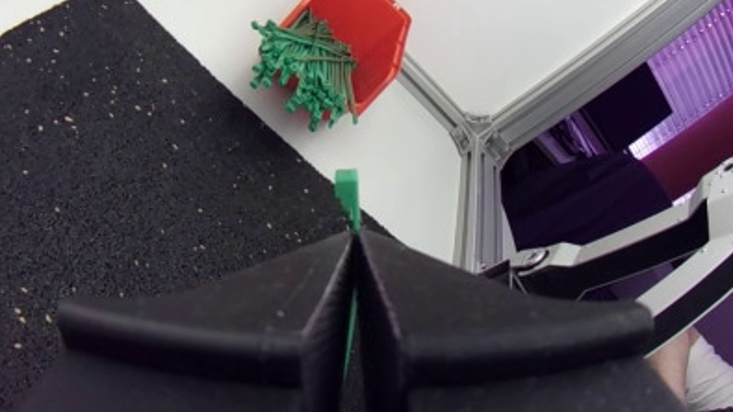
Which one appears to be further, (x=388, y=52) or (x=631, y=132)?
(x=631, y=132)

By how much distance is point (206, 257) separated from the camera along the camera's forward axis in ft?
1.106

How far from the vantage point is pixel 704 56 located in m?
2.045

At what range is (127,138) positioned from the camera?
32.0 cm

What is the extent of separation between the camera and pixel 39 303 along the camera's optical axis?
219 millimetres

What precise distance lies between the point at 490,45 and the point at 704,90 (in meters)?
2.645

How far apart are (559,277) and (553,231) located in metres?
0.740

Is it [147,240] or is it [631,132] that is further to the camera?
[631,132]

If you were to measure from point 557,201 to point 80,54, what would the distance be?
3.532ft

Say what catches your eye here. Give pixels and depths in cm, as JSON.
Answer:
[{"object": "red box", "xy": [362, 13], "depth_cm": 60.3}]

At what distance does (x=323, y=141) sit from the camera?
1.744 ft

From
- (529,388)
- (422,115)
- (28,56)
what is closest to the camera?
(529,388)

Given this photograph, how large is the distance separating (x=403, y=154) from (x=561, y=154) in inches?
39.72

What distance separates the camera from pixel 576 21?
647mm

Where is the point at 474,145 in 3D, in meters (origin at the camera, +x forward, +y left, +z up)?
(0.792, -0.209, 0.113)

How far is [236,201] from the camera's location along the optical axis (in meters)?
0.383

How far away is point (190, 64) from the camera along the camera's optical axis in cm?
40.5

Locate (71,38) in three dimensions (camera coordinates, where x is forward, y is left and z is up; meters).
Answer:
(0.303, 0.281, 0.146)
